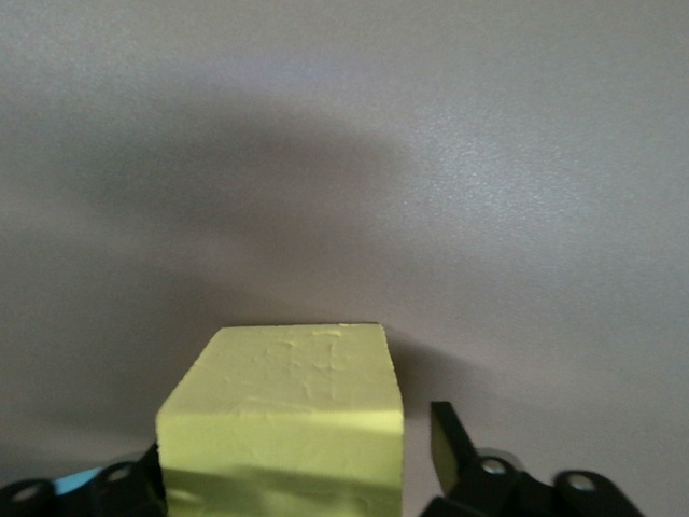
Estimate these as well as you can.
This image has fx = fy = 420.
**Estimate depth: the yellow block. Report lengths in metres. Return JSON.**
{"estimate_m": 0.099}

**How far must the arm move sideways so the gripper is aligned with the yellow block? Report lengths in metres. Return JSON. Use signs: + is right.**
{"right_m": -0.005}

